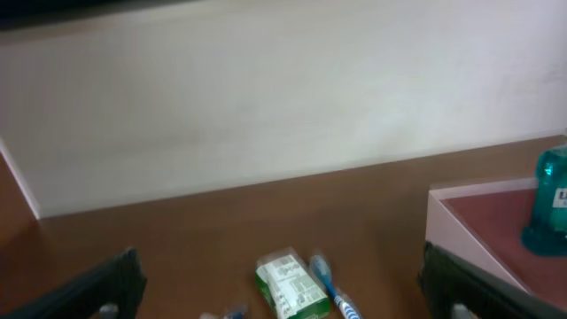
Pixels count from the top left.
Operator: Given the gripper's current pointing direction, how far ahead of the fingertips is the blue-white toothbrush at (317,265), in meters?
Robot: 0.196 meters more.
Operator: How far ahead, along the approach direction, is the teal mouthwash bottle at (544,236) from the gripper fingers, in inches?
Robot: Estimated 7.6 inches.
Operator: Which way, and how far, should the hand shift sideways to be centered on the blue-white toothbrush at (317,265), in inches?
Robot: About 1.7 inches right, I think.
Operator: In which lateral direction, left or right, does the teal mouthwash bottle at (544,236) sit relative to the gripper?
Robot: Going by the photo, right.
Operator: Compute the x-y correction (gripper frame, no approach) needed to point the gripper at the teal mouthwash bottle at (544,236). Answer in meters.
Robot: Move the gripper 0.309 meters right and 0.158 meters down.
